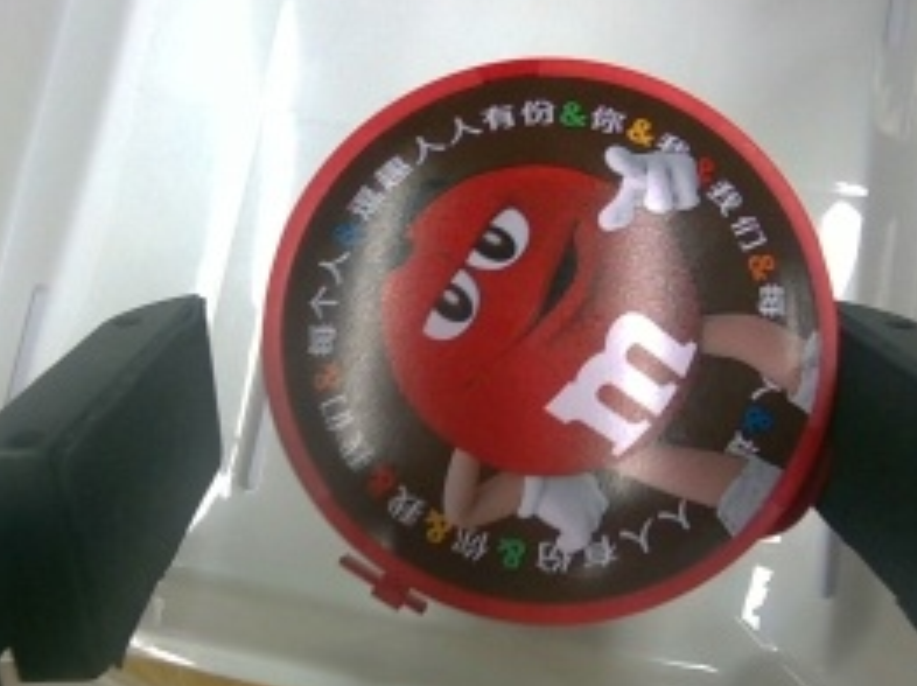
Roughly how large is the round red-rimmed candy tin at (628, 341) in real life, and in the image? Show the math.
Real size ≈ 6.1 cm
Endpoints: (267, 341), (834, 341)
Apparent size = 834 - 267 = 567 px
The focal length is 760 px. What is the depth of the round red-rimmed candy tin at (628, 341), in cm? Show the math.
Distance from the camera = focal length · real size / apparent size = 760 · 6.1 / 567 = 8.2 cm
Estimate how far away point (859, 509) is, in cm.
8.3
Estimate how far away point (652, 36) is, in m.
0.170
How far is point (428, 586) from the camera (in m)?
0.082
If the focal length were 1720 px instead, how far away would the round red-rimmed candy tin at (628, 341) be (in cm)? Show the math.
Distance from the camera = focal length · real size / apparent size = 1720 · 6.1 / 567 = 18.5 cm
